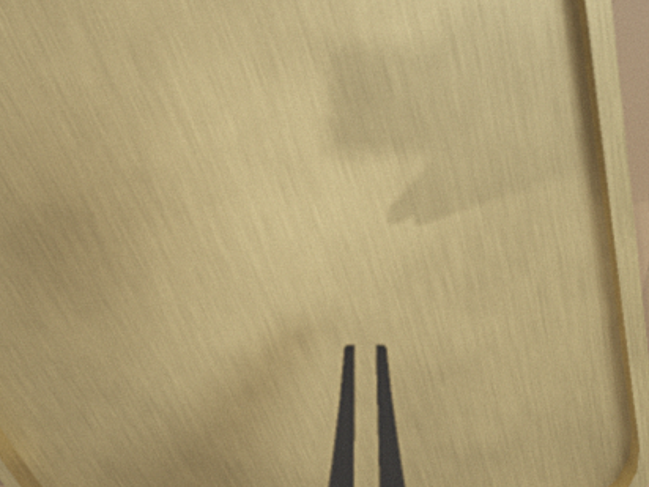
Prompt: How far from the tray @ (287,229) is the point at (432,174)?
a: 1.4 inches
b: 1.9 inches
Response: b

Prompt: From the camera's point of view, which is nearer: the point at (240,148) or the point at (563,445)?
a: the point at (563,445)
b: the point at (240,148)
Response: b

Prompt: Kindly provide the distance between the point at (178,159) and the point at (563,445).
a: 12.4 inches
b: 6.8 inches
c: 22.6 inches
Response: b

Prompt: how far away is the point at (46,191) from the point at (14,188)
[inches]
Response: 0.4 inches

